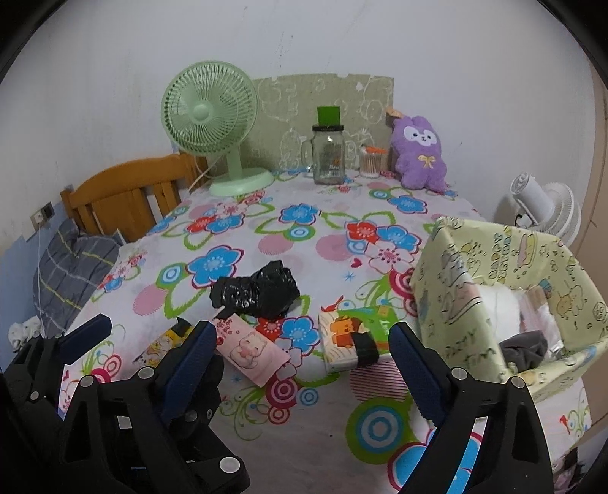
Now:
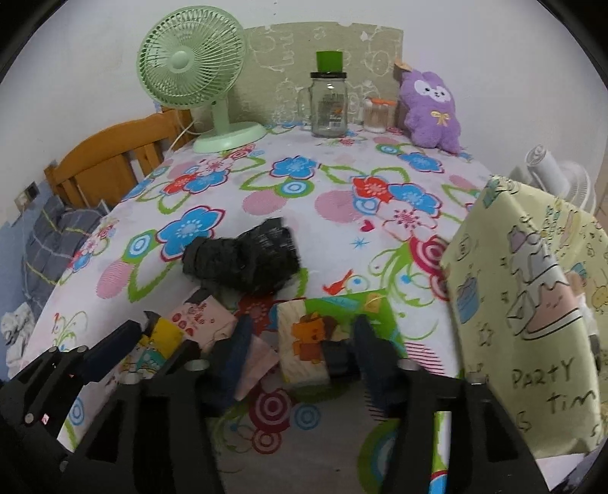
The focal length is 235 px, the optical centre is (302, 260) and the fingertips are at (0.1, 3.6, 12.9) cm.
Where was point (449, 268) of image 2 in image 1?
[414, 287]
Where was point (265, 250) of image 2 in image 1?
[271, 286]
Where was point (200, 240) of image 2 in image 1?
[225, 278]
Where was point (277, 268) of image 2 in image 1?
[282, 298]
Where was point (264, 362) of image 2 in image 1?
[278, 360]
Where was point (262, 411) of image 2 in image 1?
[276, 393]
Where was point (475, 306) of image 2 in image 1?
[427, 309]
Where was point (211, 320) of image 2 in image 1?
[237, 331]
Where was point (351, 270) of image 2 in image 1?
[342, 296]
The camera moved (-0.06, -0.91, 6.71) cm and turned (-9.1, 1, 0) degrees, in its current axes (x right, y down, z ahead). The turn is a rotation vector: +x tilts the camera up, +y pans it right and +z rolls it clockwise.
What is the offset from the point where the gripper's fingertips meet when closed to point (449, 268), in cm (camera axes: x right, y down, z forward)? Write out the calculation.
Match in image 1: (414, 287)
Lens distortion: too large to triangulate
Depth ≈ 15.5 cm
Right of the camera ≈ 11.3 cm
Down from the camera ≈ 0.6 cm
From the fingertips = (right, down, depth) - fingertips = (11.3, 0.6, 15.5) - (0.1, 3.6, 12.9) = (11.2, -3.0, 2.6) cm
Between the fingers? no
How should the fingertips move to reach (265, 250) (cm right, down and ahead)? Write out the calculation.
Match in image 1: (271, 286)
Lens distortion: small
Without the rotation = (271, 286) rotated by (9.1, -1, 0) degrees = (267, 249)
Shift in x = 267 - 265 = 2 px, too small to triangulate
Depth ≈ 14.9 cm
Right of the camera = (x - centre x) × depth / focal length = (265 - 302) × 14.9 / 235 = -2.3 cm
Down from the camera = (y - centre y) × depth / focal length = (250 - 260) × 14.9 / 235 = -0.6 cm
From the fingertips = (right, down, depth) - fingertips = (-2.3, -0.6, 14.9) - (0.1, 3.6, 12.9) = (-2.4, -4.2, 2.0) cm
Between the fingers? no
